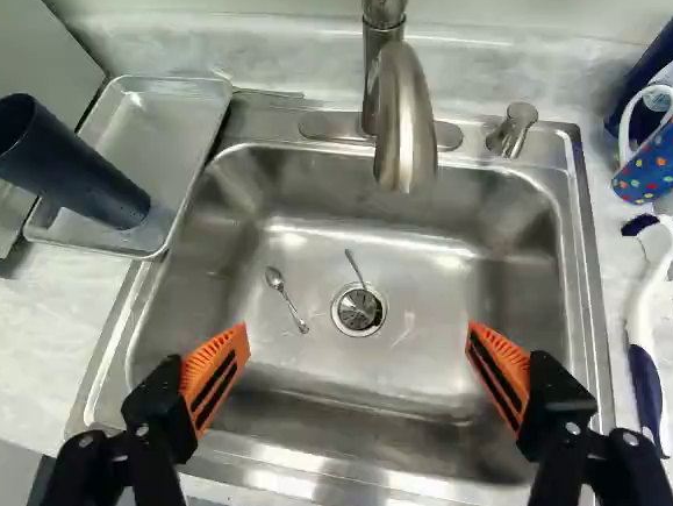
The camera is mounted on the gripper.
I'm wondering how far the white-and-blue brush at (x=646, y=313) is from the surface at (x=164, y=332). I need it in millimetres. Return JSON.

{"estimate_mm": 649}

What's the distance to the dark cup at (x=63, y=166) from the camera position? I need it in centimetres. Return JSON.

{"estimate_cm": 32.2}

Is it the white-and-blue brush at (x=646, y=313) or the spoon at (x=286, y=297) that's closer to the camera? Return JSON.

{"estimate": "white-and-blue brush"}

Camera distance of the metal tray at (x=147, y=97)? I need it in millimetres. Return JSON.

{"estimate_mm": 531}

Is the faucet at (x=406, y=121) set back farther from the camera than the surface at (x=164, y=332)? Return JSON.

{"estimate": false}

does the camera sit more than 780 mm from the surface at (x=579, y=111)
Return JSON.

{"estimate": false}

